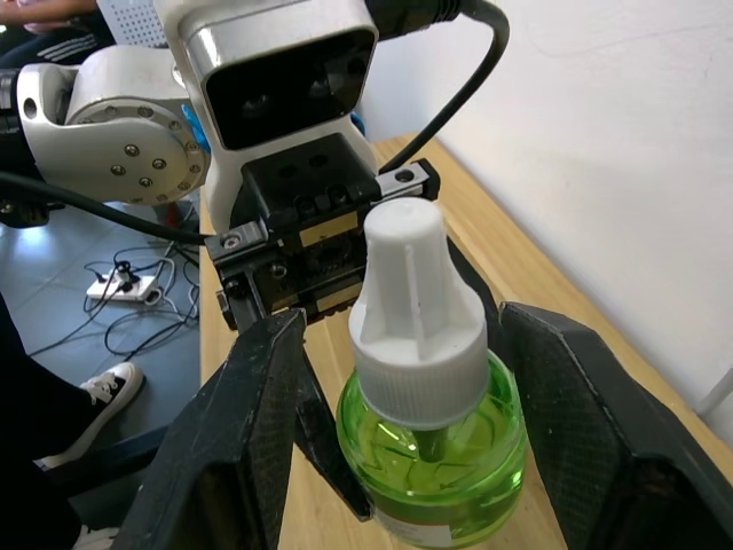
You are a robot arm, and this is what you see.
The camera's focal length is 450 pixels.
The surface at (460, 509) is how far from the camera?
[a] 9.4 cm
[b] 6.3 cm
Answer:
a
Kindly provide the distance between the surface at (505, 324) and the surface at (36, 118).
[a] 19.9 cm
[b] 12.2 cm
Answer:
a
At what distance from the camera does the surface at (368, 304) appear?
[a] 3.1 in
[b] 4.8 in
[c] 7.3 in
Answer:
a
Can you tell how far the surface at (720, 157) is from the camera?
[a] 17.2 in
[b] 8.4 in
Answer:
b
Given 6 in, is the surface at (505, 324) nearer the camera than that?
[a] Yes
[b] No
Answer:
a
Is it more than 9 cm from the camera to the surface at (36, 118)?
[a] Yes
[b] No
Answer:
a
